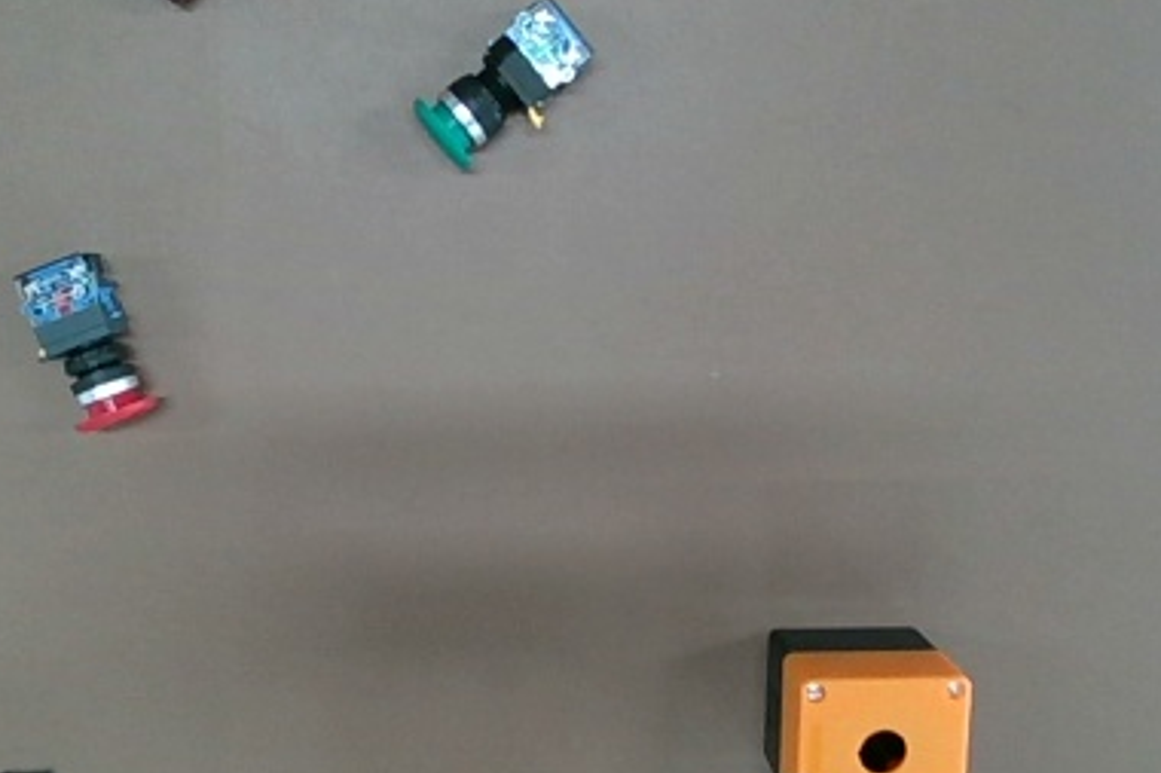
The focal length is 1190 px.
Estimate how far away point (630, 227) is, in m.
0.554
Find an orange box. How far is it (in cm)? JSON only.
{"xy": [866, 704], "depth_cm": 52.9}
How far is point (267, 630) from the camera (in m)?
0.584
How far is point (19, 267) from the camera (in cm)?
55.5
